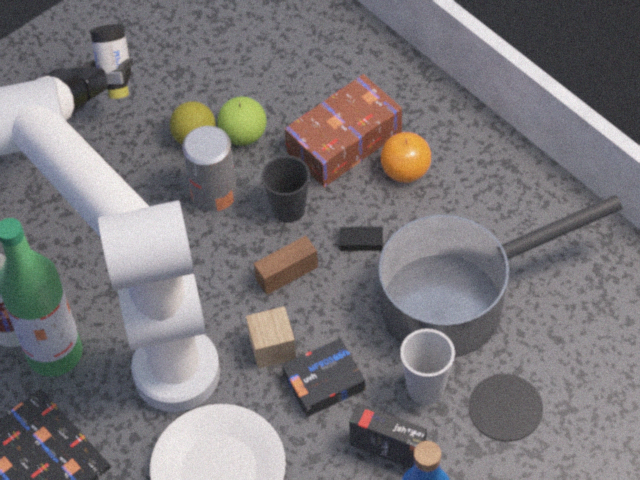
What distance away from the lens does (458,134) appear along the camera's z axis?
2269 millimetres

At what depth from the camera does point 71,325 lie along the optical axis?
6.636 ft

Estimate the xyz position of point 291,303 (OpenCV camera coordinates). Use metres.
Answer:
(-0.039, 0.087, 2.122)

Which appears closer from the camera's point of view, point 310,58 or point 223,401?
point 223,401

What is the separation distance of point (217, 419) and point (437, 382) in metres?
0.29

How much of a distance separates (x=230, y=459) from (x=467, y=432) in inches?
12.12

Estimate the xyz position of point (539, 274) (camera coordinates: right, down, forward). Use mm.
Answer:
(302, 47, 2133)

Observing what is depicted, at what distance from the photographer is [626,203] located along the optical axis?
2154mm

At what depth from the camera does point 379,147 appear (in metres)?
2.26

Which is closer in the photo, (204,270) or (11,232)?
(11,232)

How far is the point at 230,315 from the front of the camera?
6.939ft

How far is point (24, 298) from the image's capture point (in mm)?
1912

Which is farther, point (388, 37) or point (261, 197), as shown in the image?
point (388, 37)

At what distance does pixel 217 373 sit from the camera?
6.697 ft

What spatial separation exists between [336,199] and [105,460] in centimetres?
50.5

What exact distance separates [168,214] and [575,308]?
63.1cm

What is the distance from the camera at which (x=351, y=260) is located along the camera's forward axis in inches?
84.90
